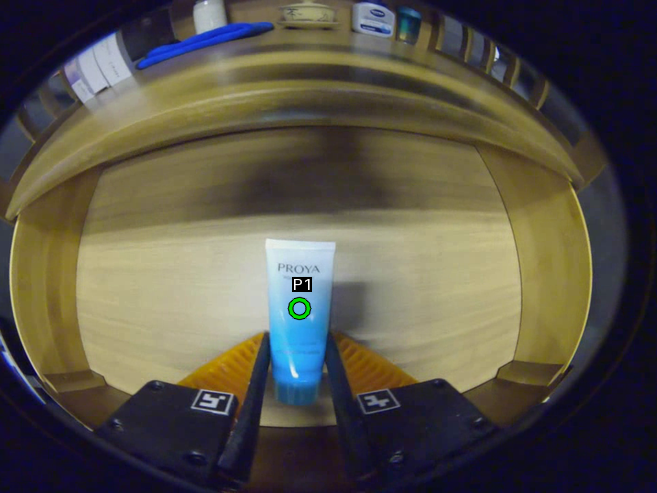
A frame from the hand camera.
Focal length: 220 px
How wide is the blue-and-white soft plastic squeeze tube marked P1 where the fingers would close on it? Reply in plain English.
Roughly 3.1 cm.
